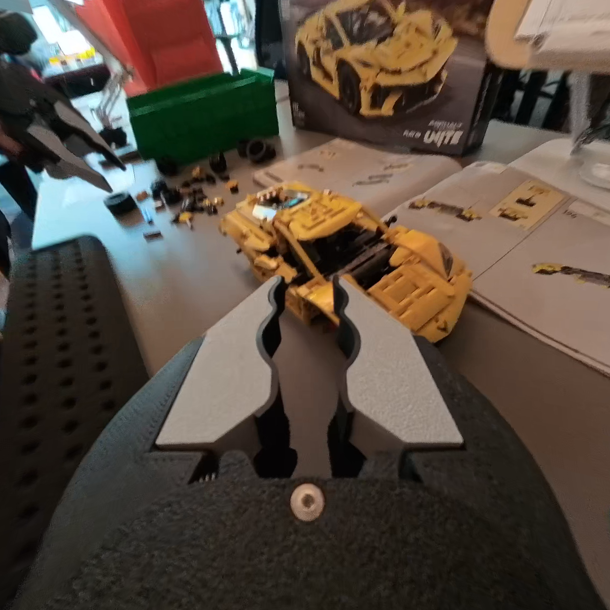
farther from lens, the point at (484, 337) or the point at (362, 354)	the point at (484, 337)
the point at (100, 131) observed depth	72.7 centimeters
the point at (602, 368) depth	18.3 centimeters
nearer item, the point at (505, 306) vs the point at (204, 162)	the point at (505, 306)
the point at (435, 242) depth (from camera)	23.2 centimeters
